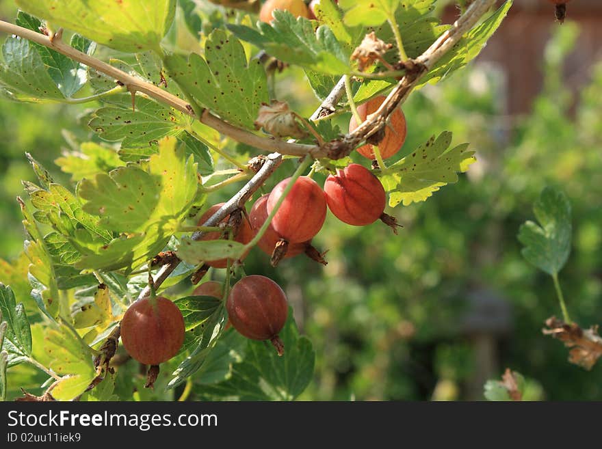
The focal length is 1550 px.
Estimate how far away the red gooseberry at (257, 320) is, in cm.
42.8
